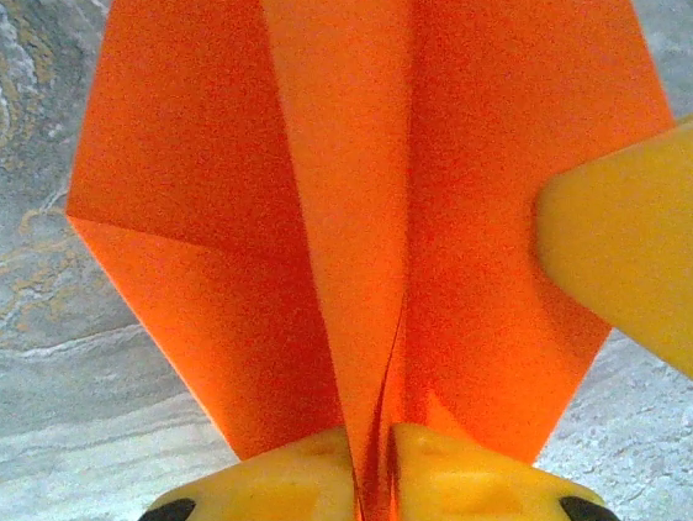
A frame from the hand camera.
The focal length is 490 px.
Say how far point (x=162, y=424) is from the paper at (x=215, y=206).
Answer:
4.5 cm.
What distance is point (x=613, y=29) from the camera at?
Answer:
6.3 cm.
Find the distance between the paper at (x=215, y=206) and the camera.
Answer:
8.3 cm.
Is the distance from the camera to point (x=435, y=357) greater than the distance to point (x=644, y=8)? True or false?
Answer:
False.
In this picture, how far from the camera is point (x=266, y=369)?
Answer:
8.6 cm.
